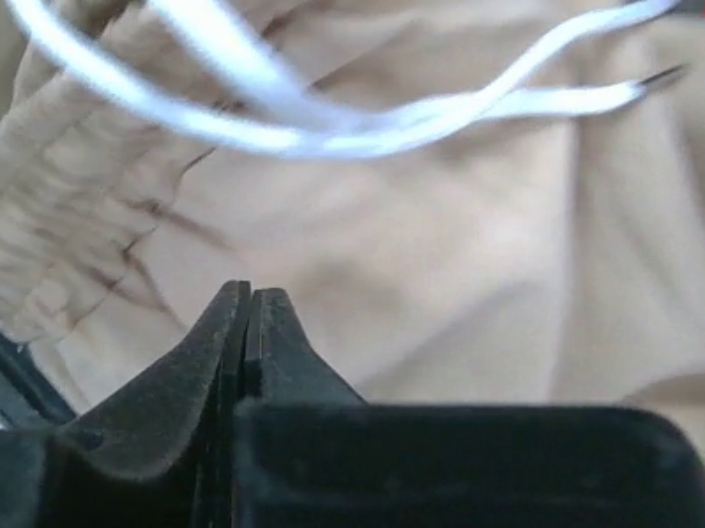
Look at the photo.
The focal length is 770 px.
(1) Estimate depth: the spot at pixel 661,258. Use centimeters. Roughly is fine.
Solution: 21 centimeters
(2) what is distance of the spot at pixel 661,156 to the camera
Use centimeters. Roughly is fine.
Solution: 21 centimeters
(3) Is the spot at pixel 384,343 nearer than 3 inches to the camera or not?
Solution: No
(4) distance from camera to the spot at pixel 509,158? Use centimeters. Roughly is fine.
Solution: 19 centimeters
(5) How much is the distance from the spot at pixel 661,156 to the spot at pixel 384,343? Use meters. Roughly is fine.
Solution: 0.09 meters
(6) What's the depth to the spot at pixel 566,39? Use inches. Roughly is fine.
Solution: 7 inches
